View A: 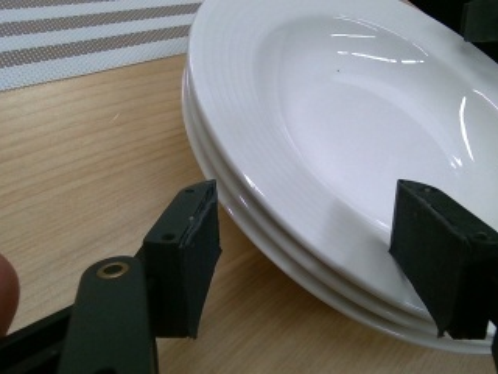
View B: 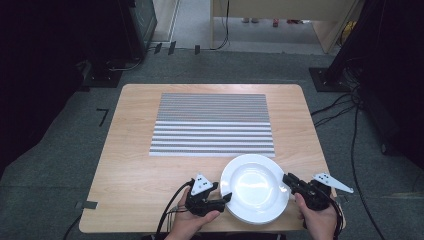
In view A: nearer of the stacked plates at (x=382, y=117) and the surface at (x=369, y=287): The surface at (x=369, y=287)
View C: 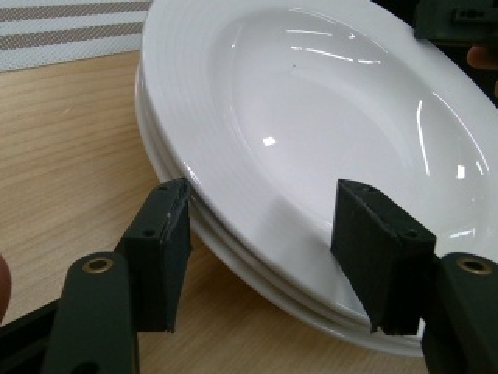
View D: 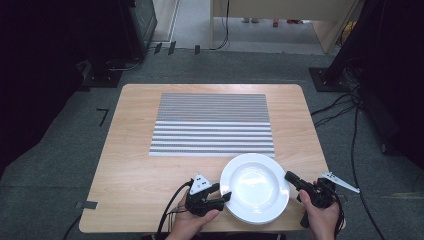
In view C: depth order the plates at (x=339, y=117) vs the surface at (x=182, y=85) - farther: The plates at (x=339, y=117)
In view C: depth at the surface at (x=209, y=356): 0.124 m
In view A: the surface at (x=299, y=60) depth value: 0.184 m
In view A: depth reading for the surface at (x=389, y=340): 0.139 m
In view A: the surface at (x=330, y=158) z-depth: 0.165 m
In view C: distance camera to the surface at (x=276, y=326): 0.140 m
